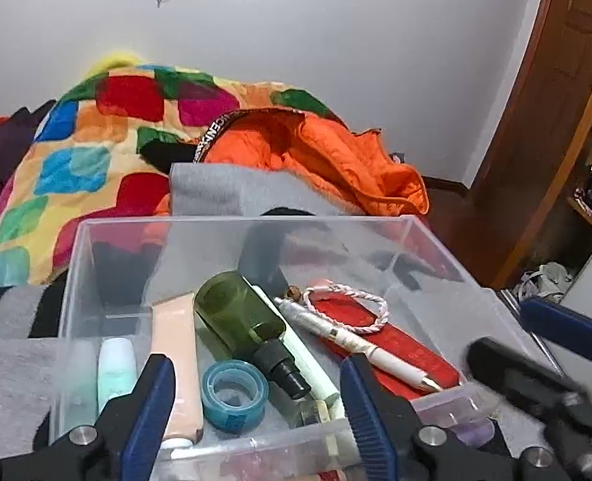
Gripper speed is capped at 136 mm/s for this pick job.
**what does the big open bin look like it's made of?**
Clear plastic

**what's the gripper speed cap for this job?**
136 mm/s

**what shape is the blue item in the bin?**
A round ring

**The point at [388, 346] or the point at [0, 392]: which one is farther away from the camera? Use a full sentence.**
Of the point at [388, 346] and the point at [0, 392], the one with the larger depth is the point at [388, 346].

**At what distance from the camera does point [27, 185] appear, in cm? Use a full sentence.**
In this image, the depth of point [27, 185] is roughly 50.9 cm.

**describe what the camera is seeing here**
A clear bin of small assorted items sits in front of the gripper, with a colorful patterned blanket and an orange garment behind it.

